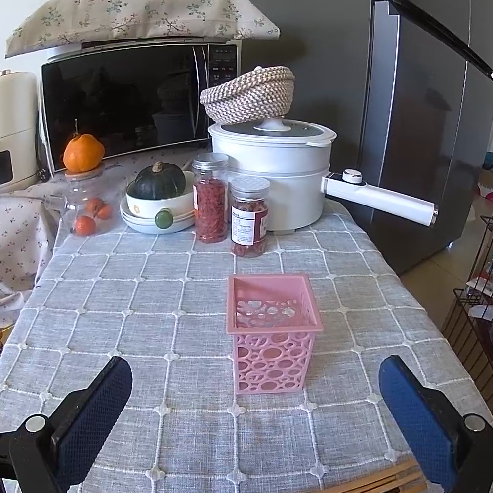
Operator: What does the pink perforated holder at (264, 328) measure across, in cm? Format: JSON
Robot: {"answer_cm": 6.9}
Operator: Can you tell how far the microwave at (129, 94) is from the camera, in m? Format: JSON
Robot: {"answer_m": 0.528}
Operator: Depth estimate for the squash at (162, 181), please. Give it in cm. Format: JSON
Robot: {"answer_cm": 52.3}
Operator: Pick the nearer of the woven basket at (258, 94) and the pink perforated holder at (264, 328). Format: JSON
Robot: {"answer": "pink perforated holder"}
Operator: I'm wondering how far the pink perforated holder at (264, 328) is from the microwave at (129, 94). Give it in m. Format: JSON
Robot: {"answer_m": 0.587}
